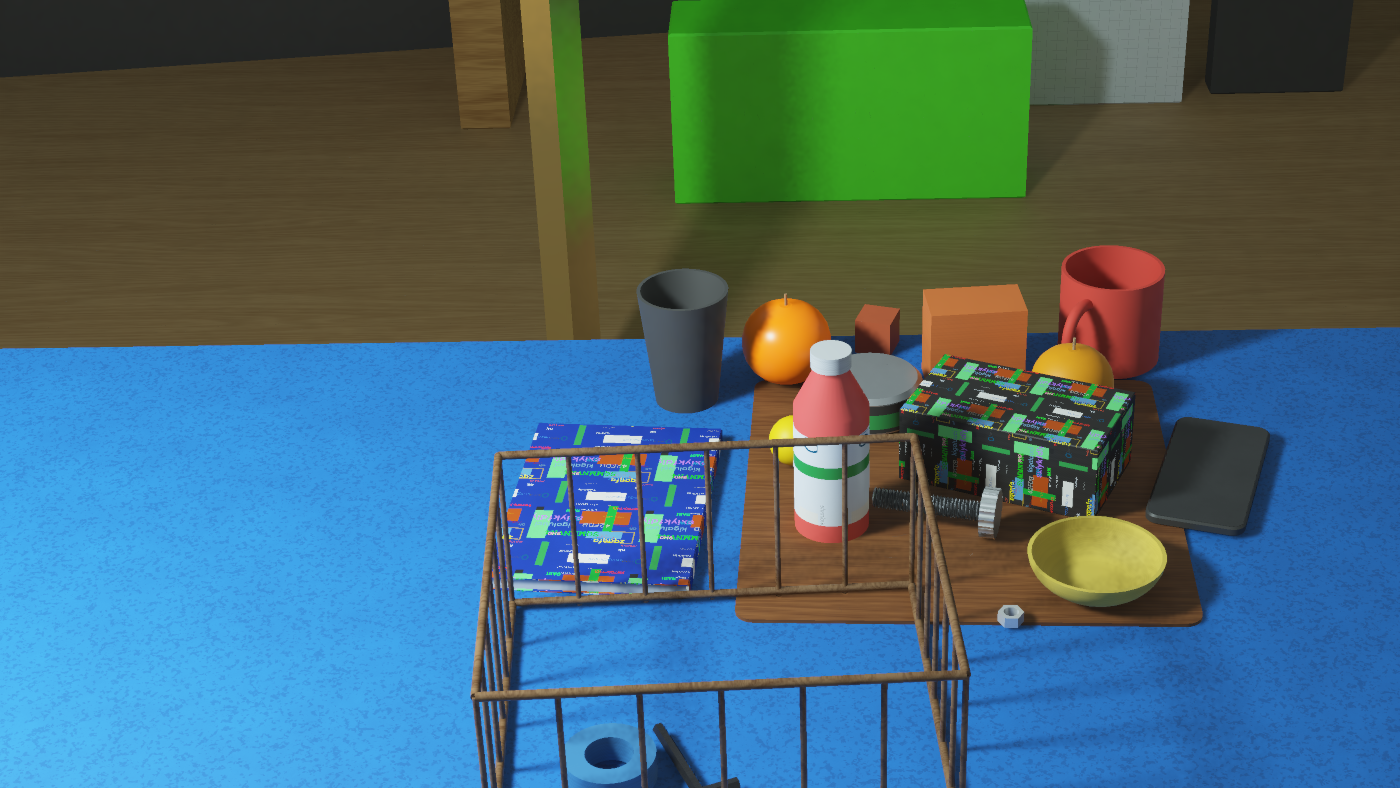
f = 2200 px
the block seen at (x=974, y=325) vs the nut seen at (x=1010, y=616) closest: The nut
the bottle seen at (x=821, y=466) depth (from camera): 1.61 m
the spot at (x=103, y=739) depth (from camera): 1.48 m
